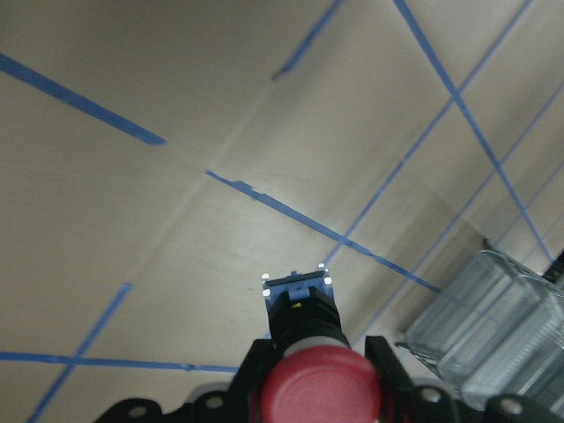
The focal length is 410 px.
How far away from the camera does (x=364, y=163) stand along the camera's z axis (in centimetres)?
55.5

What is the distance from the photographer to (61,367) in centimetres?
43.6

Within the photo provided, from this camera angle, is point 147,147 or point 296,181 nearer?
point 147,147

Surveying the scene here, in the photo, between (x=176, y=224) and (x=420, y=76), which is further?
(x=420, y=76)

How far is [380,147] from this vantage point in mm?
557

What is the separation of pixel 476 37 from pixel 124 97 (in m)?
0.463

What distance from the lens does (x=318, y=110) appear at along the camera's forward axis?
0.453 metres

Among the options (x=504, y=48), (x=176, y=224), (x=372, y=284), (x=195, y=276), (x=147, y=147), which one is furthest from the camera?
(x=372, y=284)

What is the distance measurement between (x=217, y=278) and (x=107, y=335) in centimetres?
13.7

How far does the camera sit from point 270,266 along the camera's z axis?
555 millimetres

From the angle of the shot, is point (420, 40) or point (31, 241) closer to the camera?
point (31, 241)

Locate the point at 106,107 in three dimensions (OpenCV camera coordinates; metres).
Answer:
(-0.141, -0.081, 0.319)

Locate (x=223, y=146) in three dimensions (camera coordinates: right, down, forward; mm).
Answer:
(-62, -64, 405)

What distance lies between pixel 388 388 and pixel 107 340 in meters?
0.412

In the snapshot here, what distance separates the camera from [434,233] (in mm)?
768

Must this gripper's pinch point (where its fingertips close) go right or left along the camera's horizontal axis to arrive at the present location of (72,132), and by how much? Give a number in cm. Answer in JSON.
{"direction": "left", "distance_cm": 17.7}

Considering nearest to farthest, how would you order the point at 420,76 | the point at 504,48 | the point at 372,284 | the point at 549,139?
the point at 420,76, the point at 504,48, the point at 372,284, the point at 549,139

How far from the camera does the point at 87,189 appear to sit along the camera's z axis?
0.347 m

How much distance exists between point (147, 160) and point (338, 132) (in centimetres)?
23.2

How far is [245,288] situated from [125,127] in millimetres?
285

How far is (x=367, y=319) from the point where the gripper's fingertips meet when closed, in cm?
68.0

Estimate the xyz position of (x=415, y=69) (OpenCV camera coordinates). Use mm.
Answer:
(162, -177, 509)

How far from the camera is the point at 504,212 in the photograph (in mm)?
907

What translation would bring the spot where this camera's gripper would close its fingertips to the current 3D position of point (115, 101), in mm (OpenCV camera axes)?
(-146, -145, 161)

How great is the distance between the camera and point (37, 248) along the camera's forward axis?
0.349m

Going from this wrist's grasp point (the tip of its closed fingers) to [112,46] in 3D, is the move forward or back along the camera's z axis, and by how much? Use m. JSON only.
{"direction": "forward", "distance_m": 0.138}

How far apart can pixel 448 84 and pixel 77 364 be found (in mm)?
580
